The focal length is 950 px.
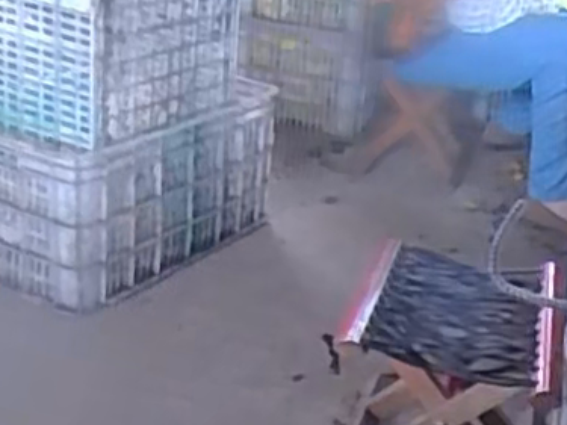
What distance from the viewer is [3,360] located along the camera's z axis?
1435 millimetres

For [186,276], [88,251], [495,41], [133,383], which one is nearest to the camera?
[133,383]

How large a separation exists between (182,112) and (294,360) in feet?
1.56

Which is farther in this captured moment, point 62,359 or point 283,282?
point 283,282

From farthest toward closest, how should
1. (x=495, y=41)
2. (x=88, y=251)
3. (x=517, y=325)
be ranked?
(x=495, y=41)
(x=88, y=251)
(x=517, y=325)

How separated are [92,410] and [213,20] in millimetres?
676

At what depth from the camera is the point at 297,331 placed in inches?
60.98

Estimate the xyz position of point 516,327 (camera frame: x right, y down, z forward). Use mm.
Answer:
(280, 139, 1139)

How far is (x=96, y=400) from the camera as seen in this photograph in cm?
137.3

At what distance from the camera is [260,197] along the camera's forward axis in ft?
6.05

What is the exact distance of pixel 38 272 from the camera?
1583mm

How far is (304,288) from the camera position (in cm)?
166.6

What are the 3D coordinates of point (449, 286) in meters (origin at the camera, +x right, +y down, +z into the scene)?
(0.216, 0.097, 1.236)

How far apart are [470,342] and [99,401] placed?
537mm

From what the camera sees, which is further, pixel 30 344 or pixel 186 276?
pixel 186 276

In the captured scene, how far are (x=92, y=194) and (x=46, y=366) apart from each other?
0.869 feet

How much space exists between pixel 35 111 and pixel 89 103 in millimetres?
117

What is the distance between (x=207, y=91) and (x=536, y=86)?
0.65 m

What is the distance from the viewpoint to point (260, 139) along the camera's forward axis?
1.79 m

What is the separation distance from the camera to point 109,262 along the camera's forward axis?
1.59 m

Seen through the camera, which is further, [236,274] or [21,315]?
[236,274]

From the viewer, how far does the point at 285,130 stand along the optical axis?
236.8cm

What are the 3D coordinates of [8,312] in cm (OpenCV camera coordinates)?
(-42.0, 15.0, 157.7)
